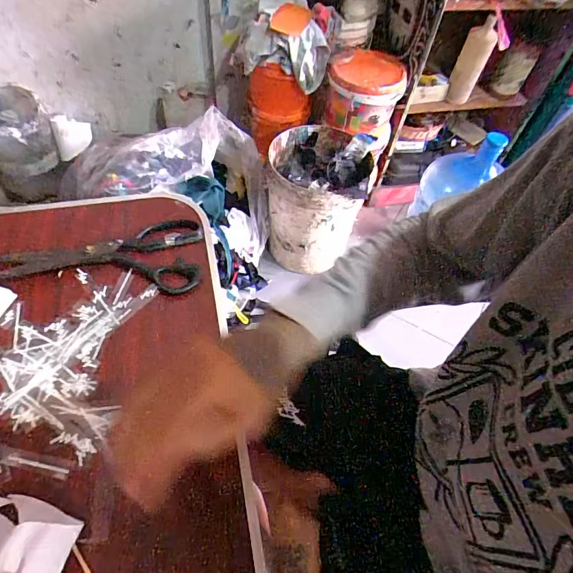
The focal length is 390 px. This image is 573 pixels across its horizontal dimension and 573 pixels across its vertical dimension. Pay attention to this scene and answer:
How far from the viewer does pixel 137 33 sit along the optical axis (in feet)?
3.81

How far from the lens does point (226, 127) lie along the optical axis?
1069 mm

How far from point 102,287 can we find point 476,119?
1285 mm

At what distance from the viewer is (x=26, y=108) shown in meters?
1.14

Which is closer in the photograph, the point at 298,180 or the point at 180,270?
the point at 180,270

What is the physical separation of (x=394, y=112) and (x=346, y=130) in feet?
0.52

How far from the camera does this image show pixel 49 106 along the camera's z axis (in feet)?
4.20

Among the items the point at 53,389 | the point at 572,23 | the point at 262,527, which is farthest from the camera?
the point at 572,23

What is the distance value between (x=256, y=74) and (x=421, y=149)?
605mm

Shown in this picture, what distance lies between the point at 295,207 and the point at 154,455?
0.79 m

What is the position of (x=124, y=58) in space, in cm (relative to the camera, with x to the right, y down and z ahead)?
(-50.0, -70.4, 120.7)

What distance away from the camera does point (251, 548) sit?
0.33 metres

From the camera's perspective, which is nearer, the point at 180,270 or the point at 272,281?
the point at 180,270

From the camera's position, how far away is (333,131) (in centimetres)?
113.0

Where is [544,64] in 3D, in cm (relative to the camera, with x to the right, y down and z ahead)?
(74.8, -64.4, 115.8)

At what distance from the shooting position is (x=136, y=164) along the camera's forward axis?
1.02 meters

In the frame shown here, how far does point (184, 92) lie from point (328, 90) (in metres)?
0.48

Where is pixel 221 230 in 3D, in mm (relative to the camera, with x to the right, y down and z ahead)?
(-181, -159, 1100)

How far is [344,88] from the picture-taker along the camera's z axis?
106.3 cm

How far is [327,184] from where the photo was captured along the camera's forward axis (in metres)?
1.07

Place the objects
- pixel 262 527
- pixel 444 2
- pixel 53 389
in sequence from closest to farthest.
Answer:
pixel 262 527 < pixel 53 389 < pixel 444 2

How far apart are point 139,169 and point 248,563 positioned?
95.1 centimetres
